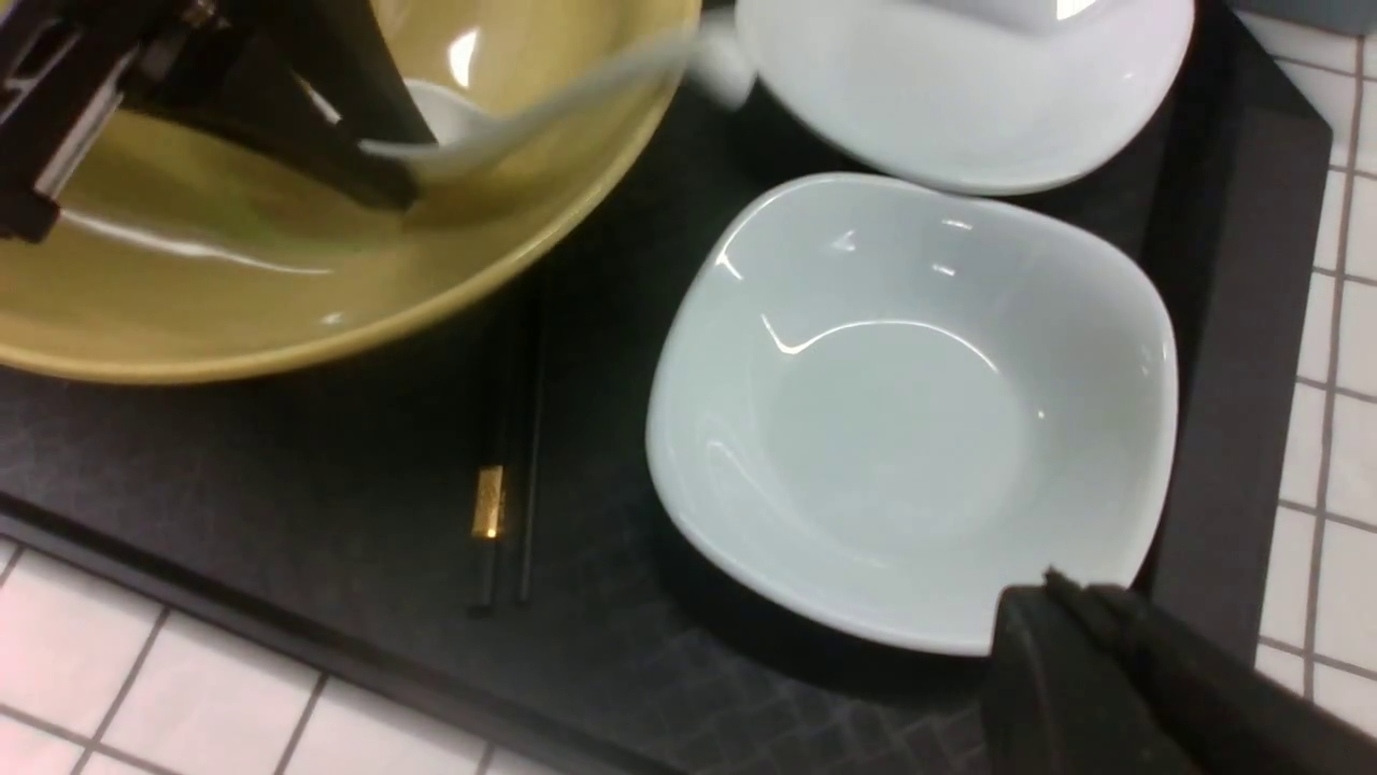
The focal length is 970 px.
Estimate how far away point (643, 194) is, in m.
0.307
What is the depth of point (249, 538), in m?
0.264
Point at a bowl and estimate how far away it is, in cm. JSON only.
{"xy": [910, 426], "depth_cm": 26.9}
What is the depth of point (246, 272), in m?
0.253
